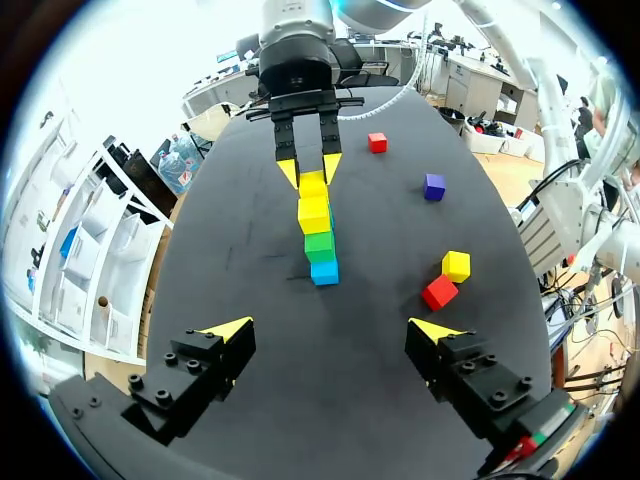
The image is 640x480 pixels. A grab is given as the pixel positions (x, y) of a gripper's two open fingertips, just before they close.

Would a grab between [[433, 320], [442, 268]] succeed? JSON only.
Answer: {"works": false, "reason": "blocked"}

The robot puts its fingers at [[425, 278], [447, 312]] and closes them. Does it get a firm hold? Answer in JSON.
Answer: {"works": true}

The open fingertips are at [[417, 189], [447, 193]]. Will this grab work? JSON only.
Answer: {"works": true}

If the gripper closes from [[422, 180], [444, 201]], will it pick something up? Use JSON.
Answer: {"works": true}

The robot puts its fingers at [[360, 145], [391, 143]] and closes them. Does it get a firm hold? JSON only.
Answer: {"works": true}

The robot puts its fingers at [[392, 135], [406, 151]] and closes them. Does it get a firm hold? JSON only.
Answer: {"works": false, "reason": "misses"}

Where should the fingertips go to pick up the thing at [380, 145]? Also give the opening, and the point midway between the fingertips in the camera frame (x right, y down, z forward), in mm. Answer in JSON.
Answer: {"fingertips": [[364, 147], [389, 145]], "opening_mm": 54, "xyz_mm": [97, -200, 388]}

